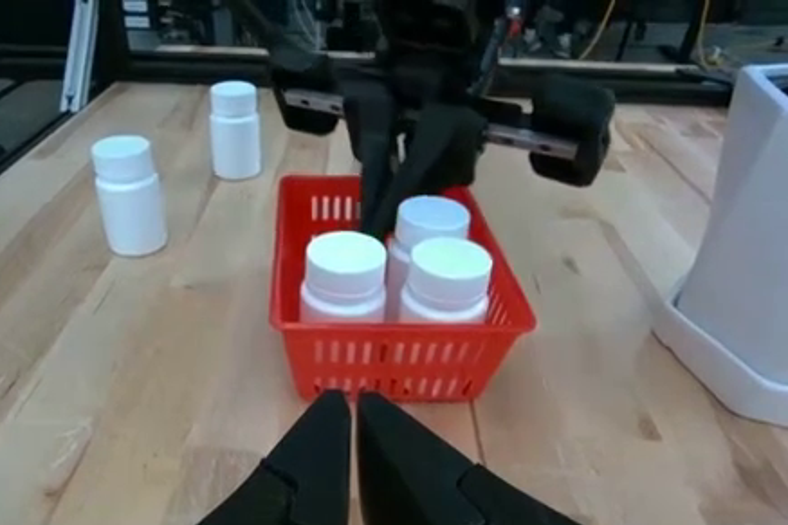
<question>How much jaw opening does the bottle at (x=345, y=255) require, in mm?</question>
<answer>Approx. 33 millimetres</answer>
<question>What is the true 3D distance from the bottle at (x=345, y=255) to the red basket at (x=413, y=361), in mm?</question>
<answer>Approx. 56 millimetres</answer>
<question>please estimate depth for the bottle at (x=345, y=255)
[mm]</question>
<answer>Approx. 258 millimetres</answer>
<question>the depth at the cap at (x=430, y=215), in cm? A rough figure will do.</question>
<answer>Approx. 29 centimetres</answer>
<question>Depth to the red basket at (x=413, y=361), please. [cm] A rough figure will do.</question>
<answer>Approx. 26 centimetres</answer>
